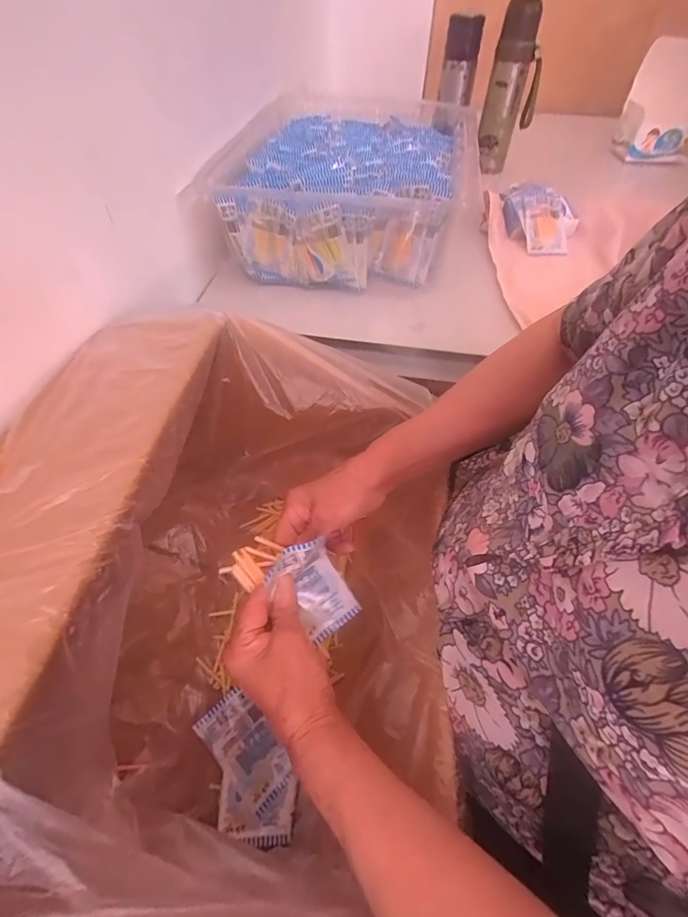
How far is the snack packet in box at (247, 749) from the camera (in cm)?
41.9
